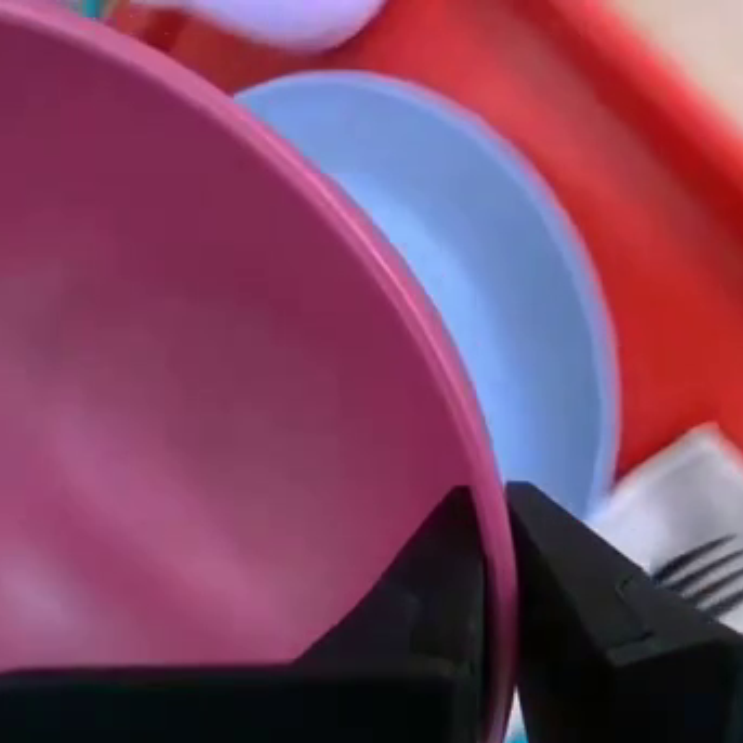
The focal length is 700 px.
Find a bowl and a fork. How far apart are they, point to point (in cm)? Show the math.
Bowl: at (438, 180), depth ~ 26.6 cm
Fork: at (713, 575), depth ~ 25.3 cm
Offset across the image ~ 17.8 cm
Depth offset = 26.6 - 25.3 = 1.3 cm
Total distance = sqrt(offset across the image**2 + depth offset**2) = sqrt(17.8**2 + 1.3**2) = 17.8 cm
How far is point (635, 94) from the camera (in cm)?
23.4
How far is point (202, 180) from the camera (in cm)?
10.3
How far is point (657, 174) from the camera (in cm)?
24.9
